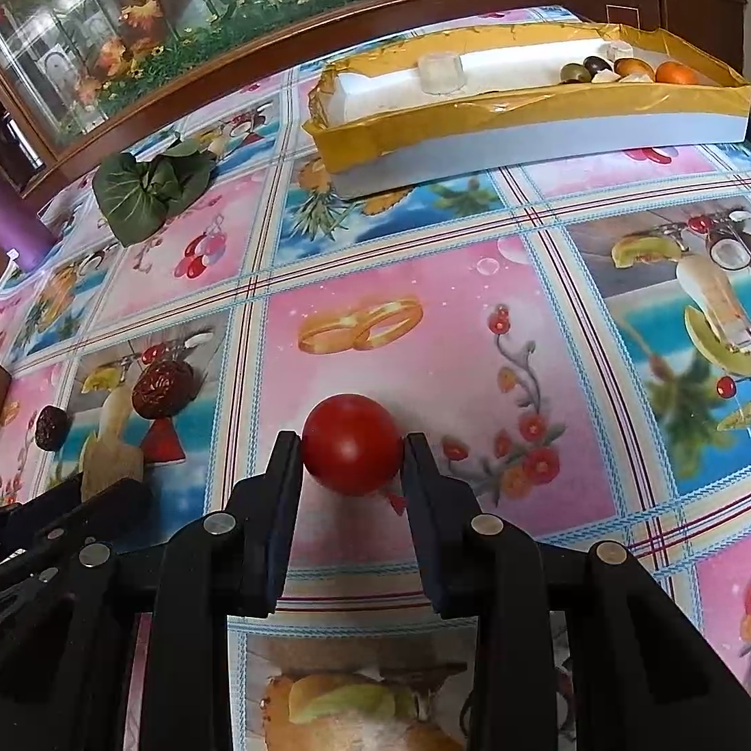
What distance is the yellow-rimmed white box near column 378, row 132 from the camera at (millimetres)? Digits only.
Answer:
191
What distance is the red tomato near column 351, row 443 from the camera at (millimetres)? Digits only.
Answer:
112
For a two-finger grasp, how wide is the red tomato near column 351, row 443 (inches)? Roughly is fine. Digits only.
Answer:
1
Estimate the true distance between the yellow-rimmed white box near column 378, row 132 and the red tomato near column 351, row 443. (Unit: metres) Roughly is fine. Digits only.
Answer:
0.15
